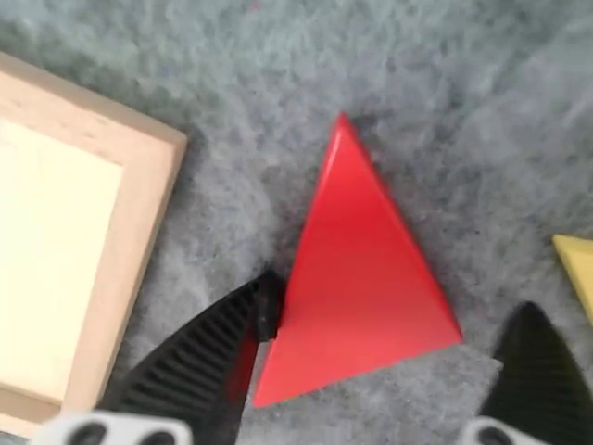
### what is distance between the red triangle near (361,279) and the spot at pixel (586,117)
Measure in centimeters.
Estimated: 6.2 cm.

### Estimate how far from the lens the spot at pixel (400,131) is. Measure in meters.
0.095 m.

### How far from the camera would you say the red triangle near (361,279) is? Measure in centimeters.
I'd estimate 11.1 cm.

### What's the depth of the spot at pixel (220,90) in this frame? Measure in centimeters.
Depth: 9.3 cm.

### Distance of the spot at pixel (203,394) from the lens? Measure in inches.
3.3 in from the camera.

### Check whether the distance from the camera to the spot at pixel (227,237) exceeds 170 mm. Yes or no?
No.

